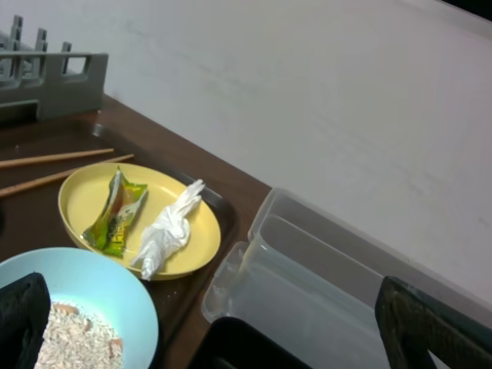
Gripper yanks the rice at x=82, y=343 sideways, camera view: which way does it go, left or right?
Options: left | right
Answer: right
Looking at a transparency of this image from its reverse side, is the light blue bowl at x=89, y=281 to the left or right?
Options: left | right
Answer: right
